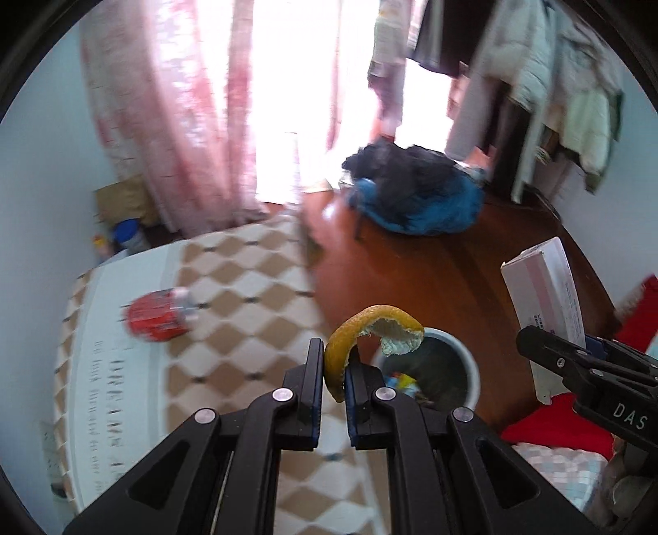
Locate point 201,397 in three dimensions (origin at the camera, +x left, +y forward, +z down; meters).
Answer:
(0.177, 0.286, 0.163)

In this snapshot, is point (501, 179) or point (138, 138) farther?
point (501, 179)

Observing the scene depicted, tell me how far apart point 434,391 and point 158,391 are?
2.157ft

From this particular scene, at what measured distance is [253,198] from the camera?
3.367 feet

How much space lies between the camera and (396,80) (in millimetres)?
686

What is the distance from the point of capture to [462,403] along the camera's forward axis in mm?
462

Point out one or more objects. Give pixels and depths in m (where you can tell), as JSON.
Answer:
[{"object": "tabletop", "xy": [247, 288], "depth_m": 0.390}, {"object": "crushed red can", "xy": [158, 315], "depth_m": 0.295}, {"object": "curled orange peel", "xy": [372, 329]}, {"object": "bin", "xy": [428, 371], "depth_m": 0.639}]

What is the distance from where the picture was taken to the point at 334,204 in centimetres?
120.3

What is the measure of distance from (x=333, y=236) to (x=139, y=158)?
0.915 metres

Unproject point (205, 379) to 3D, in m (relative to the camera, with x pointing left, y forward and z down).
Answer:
(0.174, 0.302, 0.141)

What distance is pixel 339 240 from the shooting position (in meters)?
1.062

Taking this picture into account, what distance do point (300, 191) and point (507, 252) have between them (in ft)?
3.585

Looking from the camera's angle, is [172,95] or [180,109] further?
[180,109]

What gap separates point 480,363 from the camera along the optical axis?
759mm

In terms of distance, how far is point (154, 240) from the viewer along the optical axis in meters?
0.986

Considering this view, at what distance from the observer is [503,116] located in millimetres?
807

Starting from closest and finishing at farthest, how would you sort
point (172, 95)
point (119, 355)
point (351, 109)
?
point (119, 355), point (172, 95), point (351, 109)

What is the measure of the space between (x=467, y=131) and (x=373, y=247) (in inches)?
24.50
